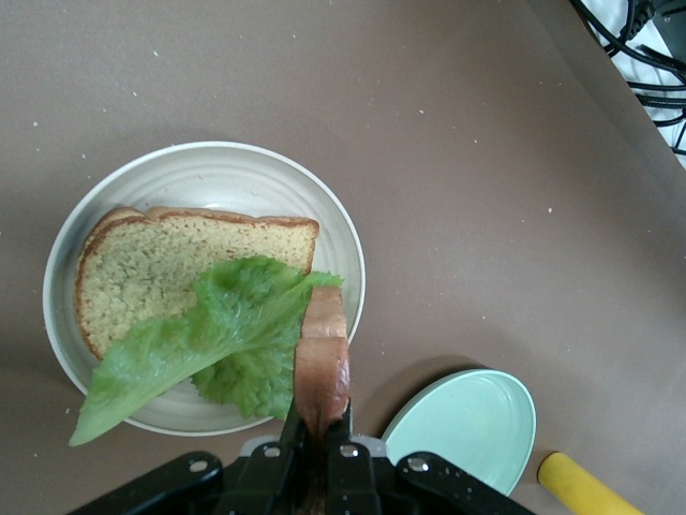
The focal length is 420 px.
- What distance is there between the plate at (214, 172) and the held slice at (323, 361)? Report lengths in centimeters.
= 17.5
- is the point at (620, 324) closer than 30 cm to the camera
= No
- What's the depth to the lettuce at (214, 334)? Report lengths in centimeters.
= 25.5
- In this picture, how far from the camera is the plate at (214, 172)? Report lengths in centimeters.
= 26.7
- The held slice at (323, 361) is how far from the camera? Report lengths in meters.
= 0.139
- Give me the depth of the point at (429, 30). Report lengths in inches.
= 12.4
